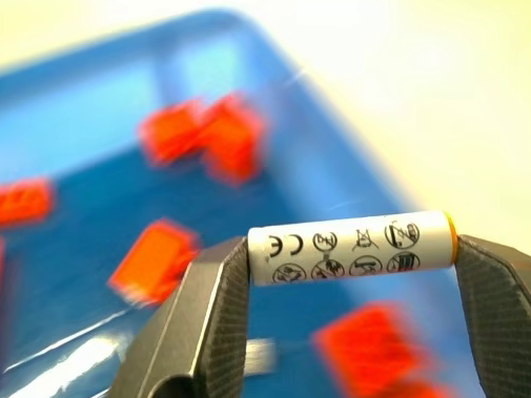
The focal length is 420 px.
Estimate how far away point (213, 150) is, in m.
0.207
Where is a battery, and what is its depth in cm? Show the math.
Pixel: (416, 241)
Edge pixels: (249, 257), (456, 237)
Span in the image = √((456 - 249)² + (257 - 237)²) = 208 px
True span ≈ 4.8 cm
Depth = focal length × true span / span in the image = 420 × 4.8 / 208 = 9.7 cm
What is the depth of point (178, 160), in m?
0.211
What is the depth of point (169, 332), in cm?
6.6
